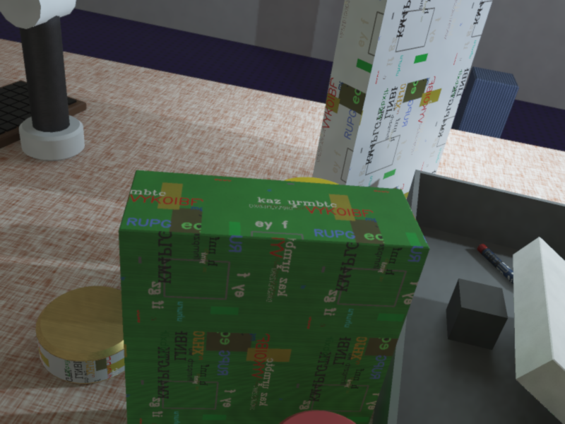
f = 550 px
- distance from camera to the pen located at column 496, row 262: 637 mm
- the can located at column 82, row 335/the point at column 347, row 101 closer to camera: The can located at column 82, row 335
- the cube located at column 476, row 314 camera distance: 513 mm
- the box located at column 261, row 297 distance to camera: 298 mm
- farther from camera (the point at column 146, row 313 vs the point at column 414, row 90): The point at column 414, row 90
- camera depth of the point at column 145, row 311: 298 mm
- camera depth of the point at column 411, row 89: 624 mm
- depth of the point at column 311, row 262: 287 mm
